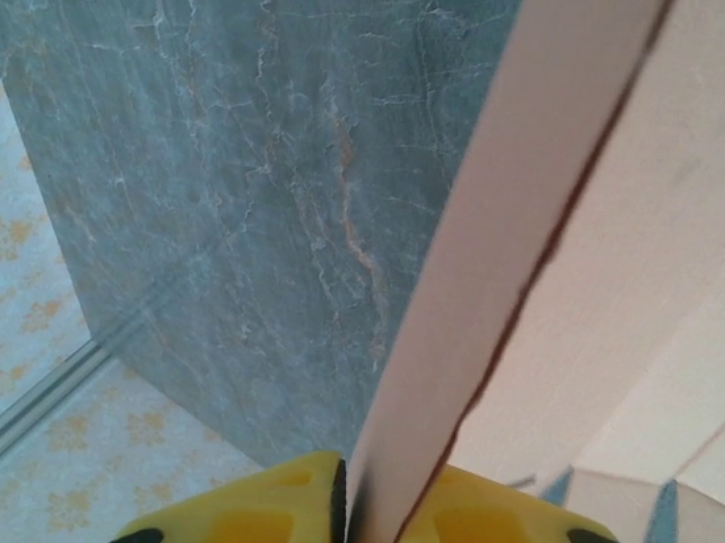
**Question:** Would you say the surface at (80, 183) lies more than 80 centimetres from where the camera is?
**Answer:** No

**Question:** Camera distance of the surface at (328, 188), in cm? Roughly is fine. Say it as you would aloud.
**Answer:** Twenty-five centimetres

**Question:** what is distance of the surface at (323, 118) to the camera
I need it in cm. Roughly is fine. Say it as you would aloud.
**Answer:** Twenty-two centimetres

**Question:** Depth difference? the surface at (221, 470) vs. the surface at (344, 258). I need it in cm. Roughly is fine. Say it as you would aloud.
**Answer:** Forty centimetres

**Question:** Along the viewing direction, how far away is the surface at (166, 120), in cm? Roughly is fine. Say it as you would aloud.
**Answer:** Twenty-eight centimetres

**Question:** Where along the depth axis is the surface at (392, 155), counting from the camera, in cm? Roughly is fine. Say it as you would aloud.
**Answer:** Twenty-one centimetres

